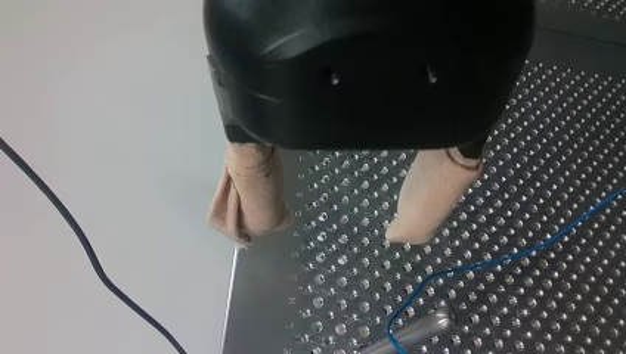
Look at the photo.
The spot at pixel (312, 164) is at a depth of four hundred thirty-eight millimetres.
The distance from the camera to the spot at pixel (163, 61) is four hundred seventy-one millimetres.
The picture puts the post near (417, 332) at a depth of two hundred fifty-two millimetres.
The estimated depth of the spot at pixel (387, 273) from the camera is three hundred ninety-nine millimetres.
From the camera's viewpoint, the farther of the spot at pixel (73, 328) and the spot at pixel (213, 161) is the spot at pixel (213, 161).
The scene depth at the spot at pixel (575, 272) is four hundred thirty-eight millimetres.
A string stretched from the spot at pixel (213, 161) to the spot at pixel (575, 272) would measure three hundred sixty-six millimetres.
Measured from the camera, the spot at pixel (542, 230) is four hundred fifty-three millimetres away.
